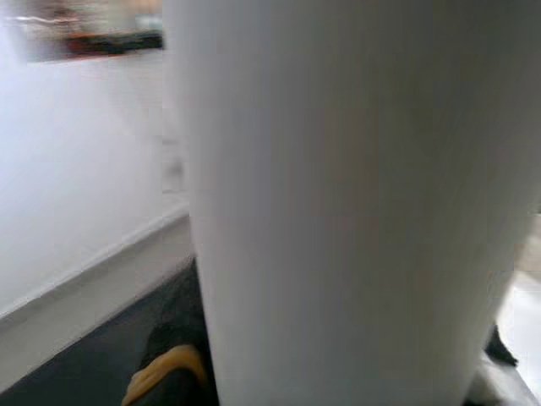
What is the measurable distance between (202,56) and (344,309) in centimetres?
4.4

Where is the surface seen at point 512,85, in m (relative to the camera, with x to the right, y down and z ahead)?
(0.029, -0.013, 0.041)

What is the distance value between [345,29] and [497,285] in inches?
1.87

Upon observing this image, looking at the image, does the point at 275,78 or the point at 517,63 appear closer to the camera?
the point at 517,63

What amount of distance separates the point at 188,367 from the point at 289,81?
0.056 m

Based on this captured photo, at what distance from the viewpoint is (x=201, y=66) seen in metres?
0.051

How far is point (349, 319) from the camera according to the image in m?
0.052

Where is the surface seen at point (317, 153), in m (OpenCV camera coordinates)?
(0.009, -0.008, 0.067)

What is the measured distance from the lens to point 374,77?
0.199ft

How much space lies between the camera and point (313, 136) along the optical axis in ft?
0.221

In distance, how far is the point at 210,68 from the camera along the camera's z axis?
0.050 m

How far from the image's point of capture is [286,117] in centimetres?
6.8

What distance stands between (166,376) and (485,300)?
0.056m

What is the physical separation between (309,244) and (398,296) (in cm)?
1.6

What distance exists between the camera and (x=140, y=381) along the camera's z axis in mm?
60

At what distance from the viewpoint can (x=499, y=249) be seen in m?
0.050

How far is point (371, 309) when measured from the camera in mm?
51

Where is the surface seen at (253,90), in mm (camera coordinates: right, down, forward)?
(-2, -14, 44)

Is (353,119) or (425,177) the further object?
(353,119)

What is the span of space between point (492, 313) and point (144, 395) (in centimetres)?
6.2
